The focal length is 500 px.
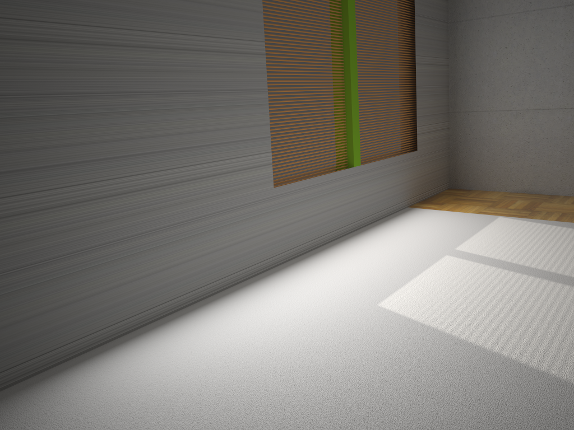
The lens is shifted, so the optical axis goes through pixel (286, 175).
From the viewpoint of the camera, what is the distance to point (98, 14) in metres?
2.80

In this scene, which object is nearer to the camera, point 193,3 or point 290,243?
point 193,3

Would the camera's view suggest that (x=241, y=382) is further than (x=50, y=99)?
No

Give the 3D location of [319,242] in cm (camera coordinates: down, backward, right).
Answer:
(63, -461, 30)

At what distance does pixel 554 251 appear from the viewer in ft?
13.5

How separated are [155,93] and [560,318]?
110 inches

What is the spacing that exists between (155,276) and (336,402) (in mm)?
1475

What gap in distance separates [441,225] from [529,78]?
2543 mm

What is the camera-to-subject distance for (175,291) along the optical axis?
331cm

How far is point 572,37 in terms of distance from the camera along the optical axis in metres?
5.92

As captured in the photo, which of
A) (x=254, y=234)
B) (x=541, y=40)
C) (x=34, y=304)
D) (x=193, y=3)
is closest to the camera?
(x=34, y=304)

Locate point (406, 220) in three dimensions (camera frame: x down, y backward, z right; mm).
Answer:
(494, -5443, 1315)

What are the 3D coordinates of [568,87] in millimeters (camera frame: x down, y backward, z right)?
(-1068, -6021, 3423)

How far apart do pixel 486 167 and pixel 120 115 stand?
5347 millimetres

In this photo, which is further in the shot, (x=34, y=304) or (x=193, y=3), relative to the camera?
(x=193, y=3)

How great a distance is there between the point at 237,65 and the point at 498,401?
2.68 m

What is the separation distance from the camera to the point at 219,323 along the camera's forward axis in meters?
3.12

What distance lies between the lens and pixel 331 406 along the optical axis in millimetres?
2205

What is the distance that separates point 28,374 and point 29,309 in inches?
13.4

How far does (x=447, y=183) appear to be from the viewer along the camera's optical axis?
23.1ft

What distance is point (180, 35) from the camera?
3246mm

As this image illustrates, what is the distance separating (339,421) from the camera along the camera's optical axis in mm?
2099

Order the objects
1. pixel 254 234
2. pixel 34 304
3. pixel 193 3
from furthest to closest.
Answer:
pixel 254 234
pixel 193 3
pixel 34 304
